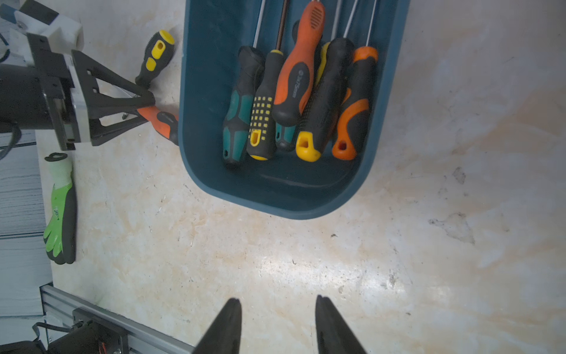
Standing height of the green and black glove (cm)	2.7
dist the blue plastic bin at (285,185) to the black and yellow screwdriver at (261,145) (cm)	4.3
